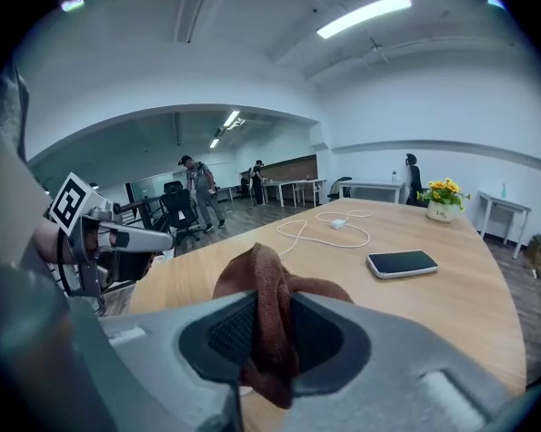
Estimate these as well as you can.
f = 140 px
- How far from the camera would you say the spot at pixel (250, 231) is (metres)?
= 0.55
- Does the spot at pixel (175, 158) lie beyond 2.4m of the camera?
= Yes.
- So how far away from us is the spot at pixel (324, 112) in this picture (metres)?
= 2.65
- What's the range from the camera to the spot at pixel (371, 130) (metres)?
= 2.03
